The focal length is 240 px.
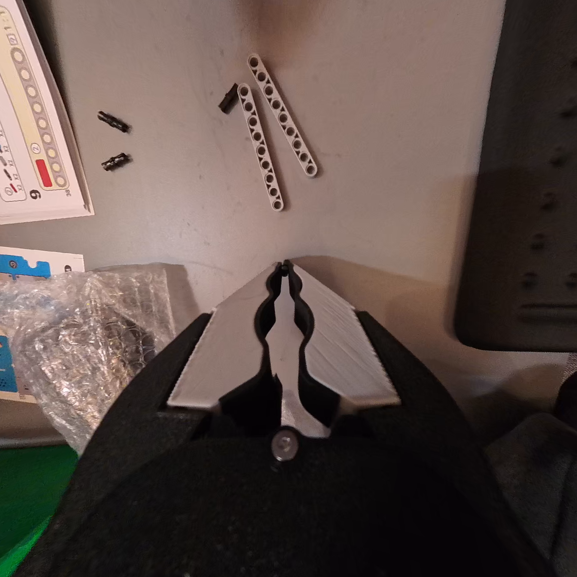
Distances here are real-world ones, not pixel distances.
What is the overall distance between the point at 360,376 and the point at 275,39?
0.594 ft

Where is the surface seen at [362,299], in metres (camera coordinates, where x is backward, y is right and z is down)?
(-0.168, 0.052, 0.007)

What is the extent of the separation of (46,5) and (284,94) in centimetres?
14.5

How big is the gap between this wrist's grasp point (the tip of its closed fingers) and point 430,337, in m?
0.114

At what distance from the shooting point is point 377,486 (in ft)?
0.150

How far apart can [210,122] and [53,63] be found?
100mm

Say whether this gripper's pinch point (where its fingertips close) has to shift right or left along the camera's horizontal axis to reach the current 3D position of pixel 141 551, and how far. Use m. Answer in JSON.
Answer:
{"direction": "left", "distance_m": 0.023}

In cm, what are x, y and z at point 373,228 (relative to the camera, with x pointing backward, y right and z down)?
(-15.7, 5.5, -3.9)

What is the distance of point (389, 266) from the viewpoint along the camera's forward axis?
0.162m

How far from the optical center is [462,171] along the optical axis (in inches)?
5.75

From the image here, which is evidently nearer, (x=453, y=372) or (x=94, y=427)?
(x=94, y=427)

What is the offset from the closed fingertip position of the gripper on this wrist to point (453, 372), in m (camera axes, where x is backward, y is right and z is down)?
(-0.023, 0.120, 0.076)

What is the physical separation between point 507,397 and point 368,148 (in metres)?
0.202

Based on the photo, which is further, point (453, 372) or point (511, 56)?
point (453, 372)

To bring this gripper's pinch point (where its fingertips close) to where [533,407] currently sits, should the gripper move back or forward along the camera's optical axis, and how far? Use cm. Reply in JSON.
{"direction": "forward", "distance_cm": 2.6}

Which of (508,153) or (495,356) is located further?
(495,356)

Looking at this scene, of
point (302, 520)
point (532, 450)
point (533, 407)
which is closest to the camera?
point (302, 520)

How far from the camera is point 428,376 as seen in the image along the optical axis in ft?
0.232

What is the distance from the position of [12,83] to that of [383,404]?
253mm

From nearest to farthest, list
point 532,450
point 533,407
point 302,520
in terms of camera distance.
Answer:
point 302,520 < point 532,450 < point 533,407

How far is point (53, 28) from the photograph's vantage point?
0.141 m

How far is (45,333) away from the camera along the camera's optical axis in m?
0.142

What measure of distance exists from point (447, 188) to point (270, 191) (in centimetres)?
10.9

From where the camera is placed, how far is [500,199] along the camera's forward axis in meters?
0.137

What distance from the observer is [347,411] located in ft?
0.211

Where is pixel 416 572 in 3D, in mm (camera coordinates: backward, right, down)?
(-37, 19, 43)

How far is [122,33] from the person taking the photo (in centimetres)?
14.0
